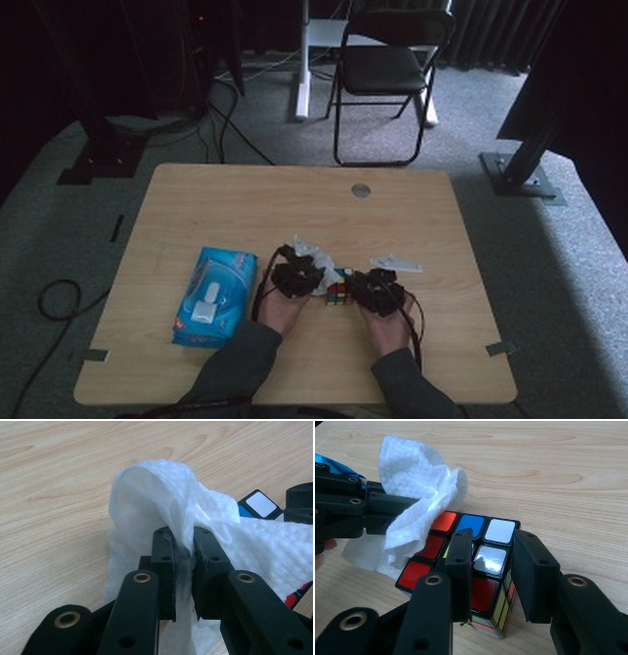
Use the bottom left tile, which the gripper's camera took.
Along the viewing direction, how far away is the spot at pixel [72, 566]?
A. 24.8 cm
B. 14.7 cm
B
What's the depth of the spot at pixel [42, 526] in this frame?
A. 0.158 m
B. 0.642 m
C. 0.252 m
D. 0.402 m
A
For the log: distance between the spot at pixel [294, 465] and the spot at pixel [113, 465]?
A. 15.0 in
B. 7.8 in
B
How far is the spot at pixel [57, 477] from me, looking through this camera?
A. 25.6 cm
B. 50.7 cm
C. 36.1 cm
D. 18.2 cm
D
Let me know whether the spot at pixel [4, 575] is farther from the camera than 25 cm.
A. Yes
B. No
B
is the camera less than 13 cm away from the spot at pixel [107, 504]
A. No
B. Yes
A
